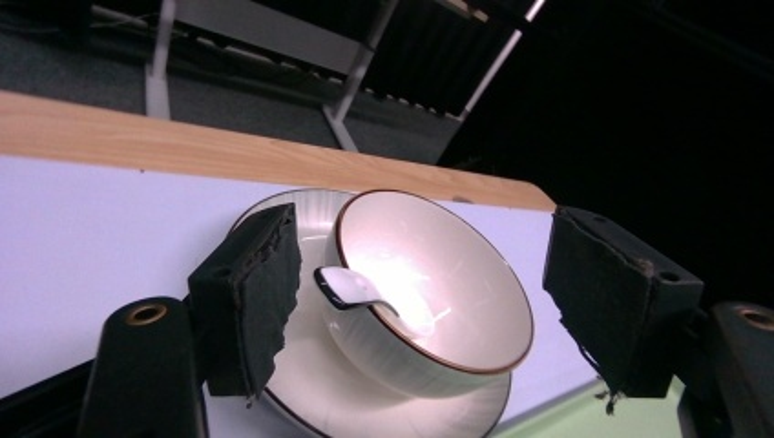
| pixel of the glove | Not in the image. |
| pixel of the bowl | 429,292 |
| saucer position in the image | 311,387 |
